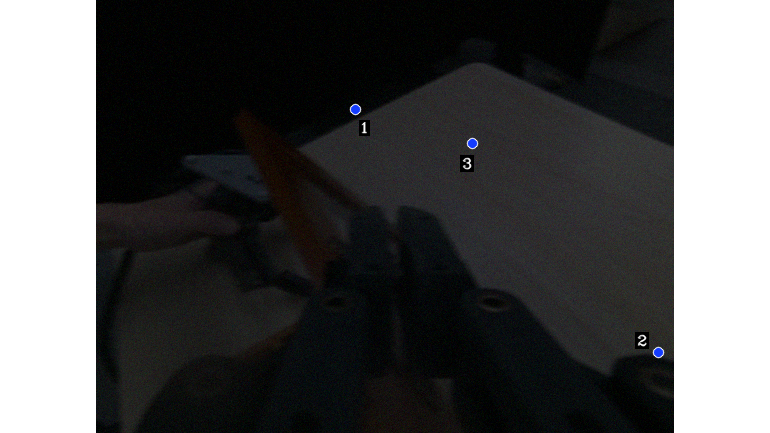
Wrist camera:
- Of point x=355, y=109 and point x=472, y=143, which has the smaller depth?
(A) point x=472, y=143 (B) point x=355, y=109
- A
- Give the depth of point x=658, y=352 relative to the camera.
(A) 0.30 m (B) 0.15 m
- A
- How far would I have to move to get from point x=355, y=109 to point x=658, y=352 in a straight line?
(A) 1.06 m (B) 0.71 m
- A
